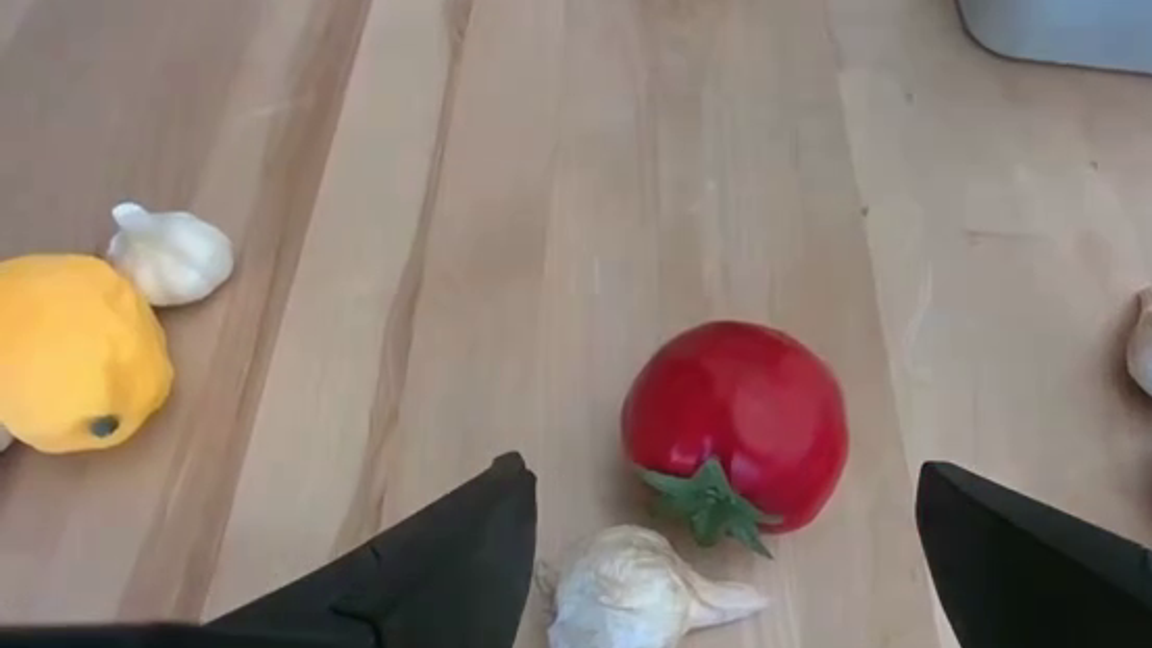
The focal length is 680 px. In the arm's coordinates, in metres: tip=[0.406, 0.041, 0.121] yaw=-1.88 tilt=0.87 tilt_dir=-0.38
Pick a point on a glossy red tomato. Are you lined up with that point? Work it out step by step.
Glossy red tomato: pixel (736, 428)
Spot straight below the gripper: (680, 599)
Offset right in the image ≈ 0.012 m
Offset up in the image ≈ 0.041 m
Image right, in the arm's axes = (cos(yaw), sin(yaw)) = (cos(-1.88), sin(-1.88)) = (-0.304, -0.953)
Image up, in the arm's axes = (-sin(yaw), cos(yaw)) = (0.953, -0.304)
Move = offset right × image right + offset up × image up = 0.012 × (-0.304, -0.953) + 0.041 × (0.953, -0.304) = (0.035, -0.024) m
New position = tip + move = (0.406, 0.041) + (0.035, -0.024) = (0.441, 0.017) m
Distance to move = √(0.035² + (-0.024)²) = 0.042 m
Lined up (within 0.02 m)? 0.042 ≥ 0.02, so no
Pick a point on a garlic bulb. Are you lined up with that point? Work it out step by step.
Garlic bulb: pixel (621, 603)
Spot straight below the gripper: (680, 599)
Offset right in the image ≈ -0.017 m
Offset up in the image ≈ -0.002 m
Image right, in the arm's axes = (cos(yaw), sin(yaw)) = (cos(-1.88), sin(-1.88)) = (-0.304, -0.953)
Image up, in the arm's axes = (-sin(yaw), cos(yaw)) = (0.953, -0.304)
Move = offset right × image right + offset up × image up = -0.017 × (-0.304, -0.953) + (-0.002) × (0.953, -0.304) = (0.003, 0.017) m
New position = tip + move = (0.406, 0.041) + (0.003, 0.017) = (0.409, 0.058) m
Distance to move = √(0.003² + 0.017²) = 0.017 m
Lined up (within 0.02 m)? 0.017 < 0.02, so yes
